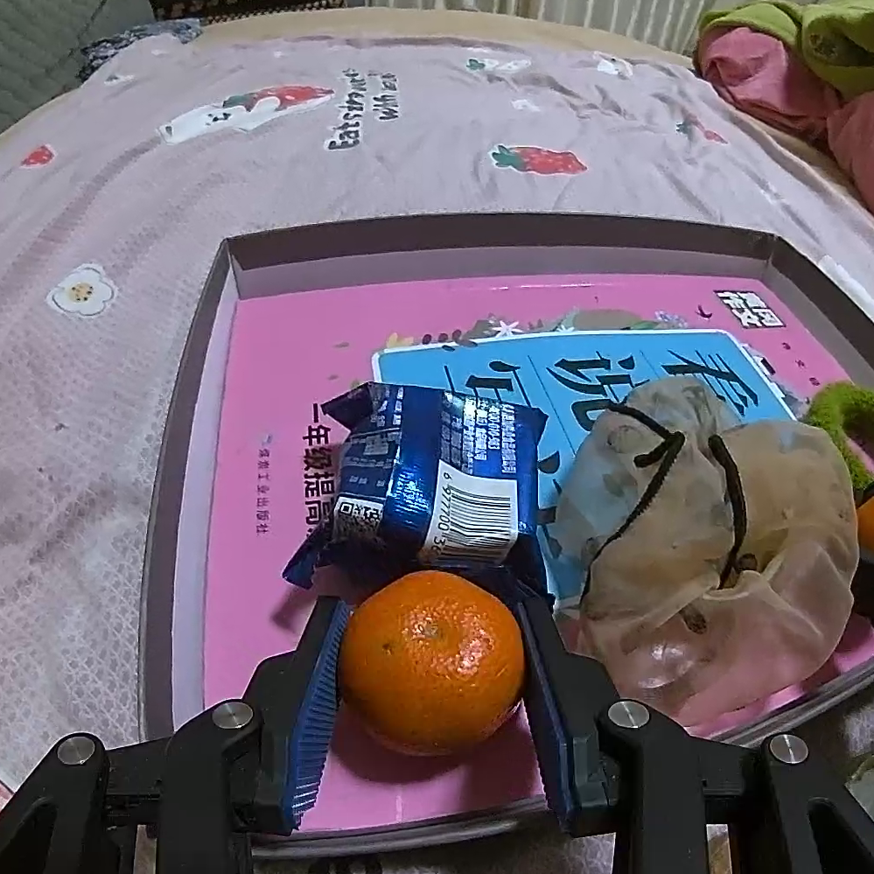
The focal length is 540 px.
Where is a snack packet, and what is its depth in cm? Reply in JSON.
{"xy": [437, 485], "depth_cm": 12.8}
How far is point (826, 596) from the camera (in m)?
0.101
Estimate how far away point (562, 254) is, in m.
0.242
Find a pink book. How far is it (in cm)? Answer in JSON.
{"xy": [289, 363], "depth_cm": 19.8}
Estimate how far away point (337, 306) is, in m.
0.220
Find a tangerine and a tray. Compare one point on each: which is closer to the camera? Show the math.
Tangerine: at (435, 665), depth ≈ 9.3 cm
Tray: at (499, 241), depth ≈ 23.4 cm
Depths: 9.3 < 23.4
Closer: tangerine
